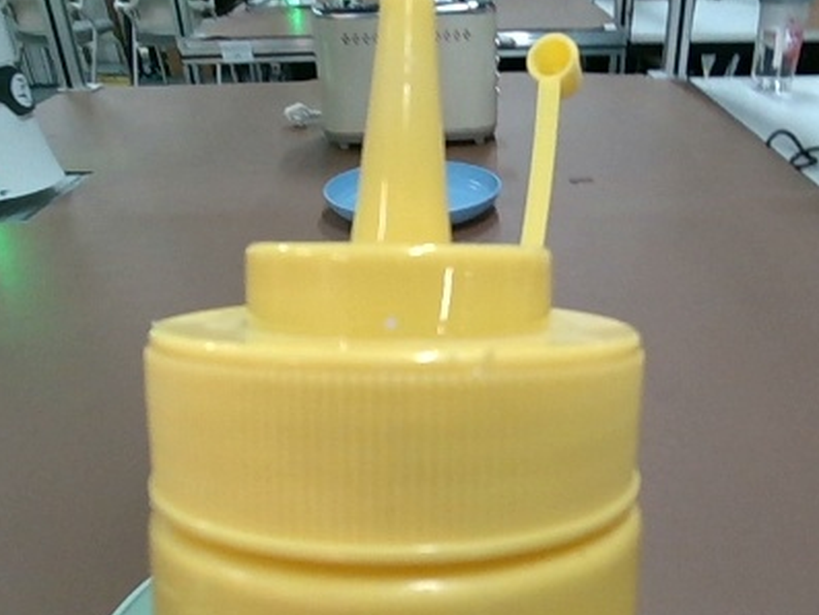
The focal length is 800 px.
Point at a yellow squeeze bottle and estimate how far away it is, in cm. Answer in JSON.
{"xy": [395, 535], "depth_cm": 7.7}
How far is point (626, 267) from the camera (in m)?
0.756
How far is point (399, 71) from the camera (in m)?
0.096
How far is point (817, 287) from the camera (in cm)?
70.8
